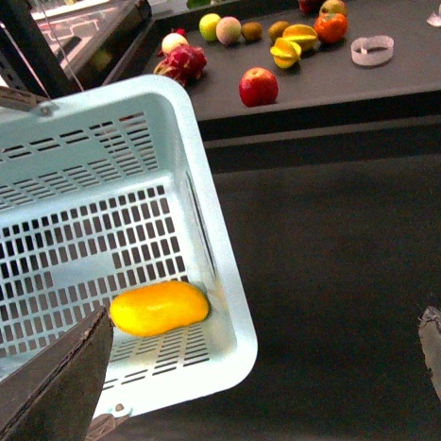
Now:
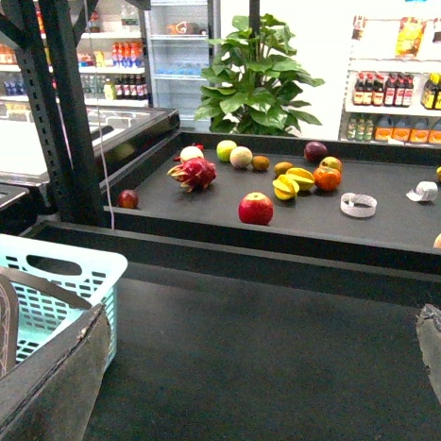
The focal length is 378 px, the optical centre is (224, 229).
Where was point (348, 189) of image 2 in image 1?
[358, 33]
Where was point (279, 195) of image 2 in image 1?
[280, 64]
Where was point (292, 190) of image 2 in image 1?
[293, 53]
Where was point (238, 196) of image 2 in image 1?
[236, 78]
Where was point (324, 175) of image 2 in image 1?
[326, 24]
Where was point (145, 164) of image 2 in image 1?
[128, 70]
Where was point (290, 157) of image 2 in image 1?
[283, 13]
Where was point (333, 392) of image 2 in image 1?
[377, 262]
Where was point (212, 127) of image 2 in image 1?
[189, 3]
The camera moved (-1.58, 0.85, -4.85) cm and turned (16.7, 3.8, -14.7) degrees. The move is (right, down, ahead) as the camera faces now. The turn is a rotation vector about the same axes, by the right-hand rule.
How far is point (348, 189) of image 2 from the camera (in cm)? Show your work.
Match in image 1: (358, 33)
Lens distortion: small
With the camera's turn undone = (358, 33) rotated by (-16.7, -3.8, 14.7) degrees = (348, 191)
Parallax in y = 191 - 189 = 2 px, too small to triangulate
Depth by eye: about 117.2 cm
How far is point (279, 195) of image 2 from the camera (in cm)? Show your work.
Match in image 1: (280, 64)
Lens distortion: small
With the camera's turn undone = (280, 64) rotated by (-16.7, -3.8, 14.7) degrees = (275, 198)
Parallax in x = 275 - 279 = -4 px, too small to triangulate
Depth by eye: about 113.5 cm
